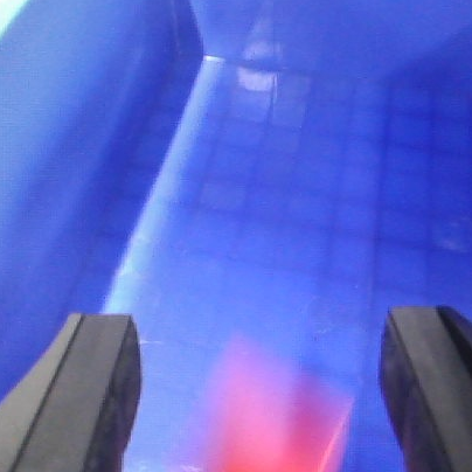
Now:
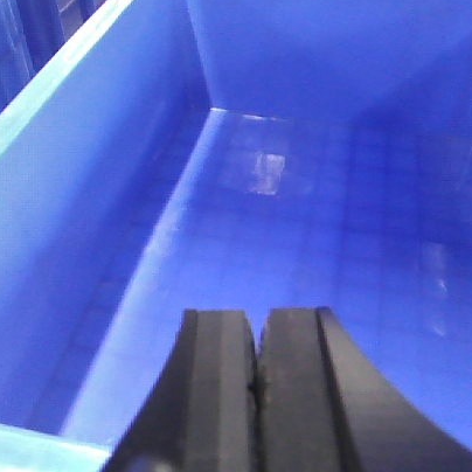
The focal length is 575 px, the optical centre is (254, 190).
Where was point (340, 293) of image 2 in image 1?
[373, 341]
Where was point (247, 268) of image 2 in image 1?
[250, 301]
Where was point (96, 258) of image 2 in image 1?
[47, 301]
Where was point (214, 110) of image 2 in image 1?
[208, 59]
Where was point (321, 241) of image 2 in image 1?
[348, 258]
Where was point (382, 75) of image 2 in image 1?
[432, 20]
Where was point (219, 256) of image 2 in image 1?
[213, 283]
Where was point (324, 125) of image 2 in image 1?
[349, 82]
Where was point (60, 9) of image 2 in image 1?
out of view
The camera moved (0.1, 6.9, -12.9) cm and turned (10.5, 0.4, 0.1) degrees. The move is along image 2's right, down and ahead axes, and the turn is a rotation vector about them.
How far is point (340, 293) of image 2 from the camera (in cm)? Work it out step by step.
In image 1: (373, 341)
Lens distortion: small
With the camera's turn undone = (373, 341) rotated by (-10.5, -0.4, -0.1) degrees = (377, 460)
Disparity in y = 460 - 293 = 167 px
Pixels from centre = 460 - 190 = 270 px
Depth = (focal length · move down - pixels from centre · move ahead) / disparity = (575 · 6.9 - 270 · (-12.9)) / 167 = (3967.5 - (-3483)) / 167 = 7450.5 / 167 = 44.6 cm
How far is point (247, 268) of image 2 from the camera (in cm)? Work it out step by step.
In image 1: (250, 301)
Lens distortion: small
With the camera's turn undone = (250, 301) rotated by (-10.5, -0.4, -0.1) degrees = (246, 416)
Disparity in y = 416 - 268 = 148 px
Pixels from centre = 416 - 190 = 226 px
Depth = (focal length · move down - pixels from centre · move ahead) / disparity = (575 · 6.9 - 226 · (-12.9)) / 148 = (3967.5 - (-2915.4)) / 148 = 6882.9 / 148 = 46.5 cm
